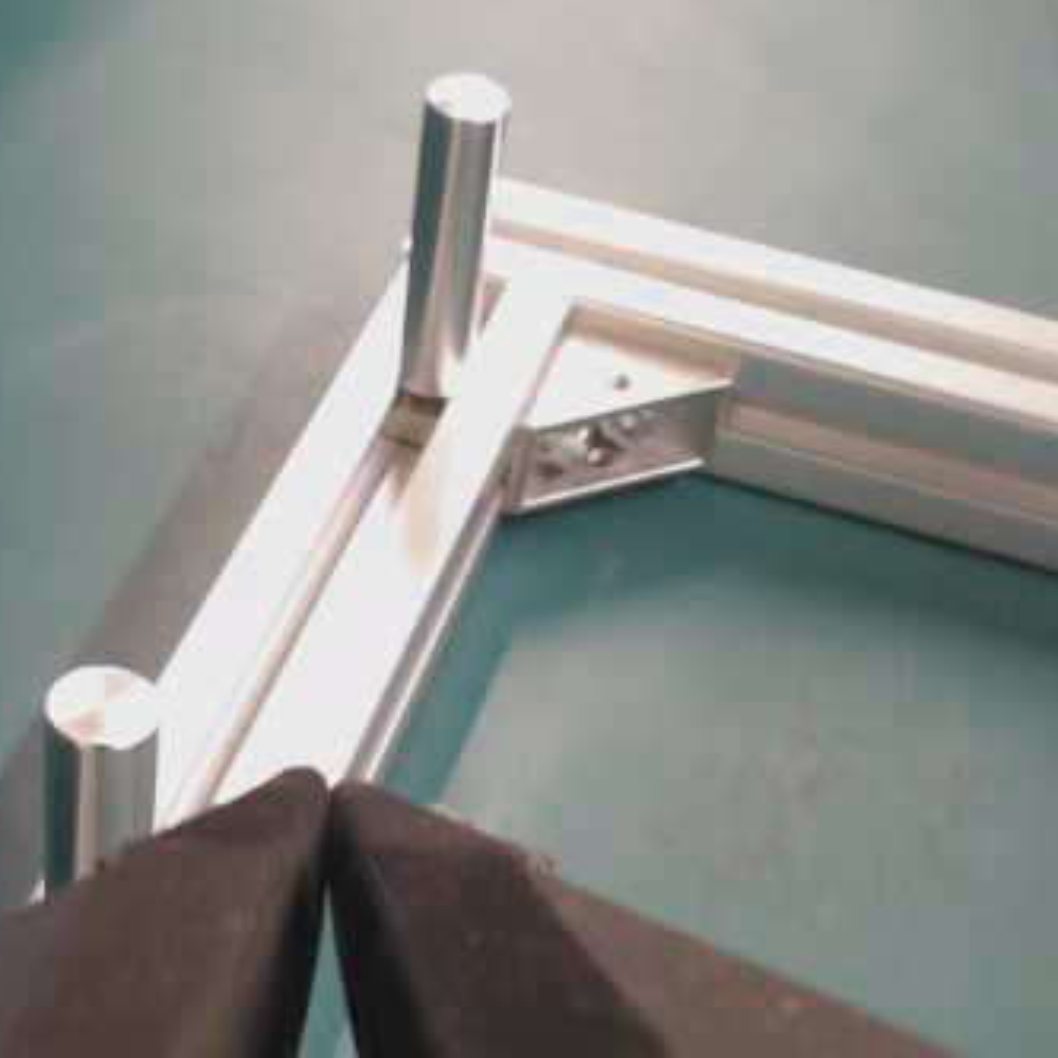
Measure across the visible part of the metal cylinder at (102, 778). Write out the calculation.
Real span ~ 1.1 cm
Opposite edges: (46, 778), (154, 778)
Span in pixels = 154 - 46 = 108 px
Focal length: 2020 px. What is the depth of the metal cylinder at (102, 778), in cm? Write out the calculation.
Depth = focal length * real span / span in pixels = 2020 * 1.1 / 108 = 20.6 cm
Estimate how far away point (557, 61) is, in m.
0.463
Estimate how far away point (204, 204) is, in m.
0.416
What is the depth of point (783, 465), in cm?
35.6
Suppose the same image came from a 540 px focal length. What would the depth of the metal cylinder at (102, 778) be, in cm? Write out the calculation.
Depth = focal length * real span / span in pixels = 540 * 1.1 / 108 = 5.5 cm
